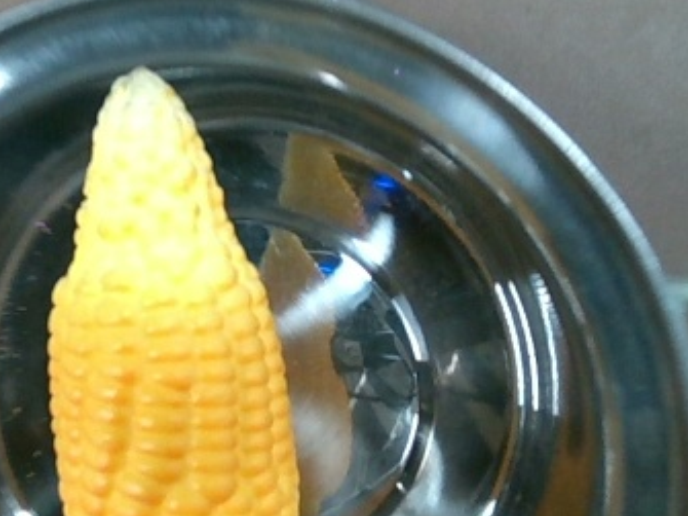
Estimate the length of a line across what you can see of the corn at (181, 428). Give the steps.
Real size: about 4.2 cm
Edge pixels: (56, 439), (289, 420)
Size in the image = sqrt((289 - 56)^2 + (439 - 420)^2) = 234 px
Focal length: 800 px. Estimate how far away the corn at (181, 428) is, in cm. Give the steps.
Distance from the camera = focal length * real size / size in the image = 800 * 4.2 / 234 = 14.4 cm
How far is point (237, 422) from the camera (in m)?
0.138
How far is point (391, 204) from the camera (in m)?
0.220
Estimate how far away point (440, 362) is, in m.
0.234
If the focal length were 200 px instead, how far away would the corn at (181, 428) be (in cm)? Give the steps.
Distance from the camera = focal length * real size / size in the image = 200 * 4.2 / 234 = 3.6 cm
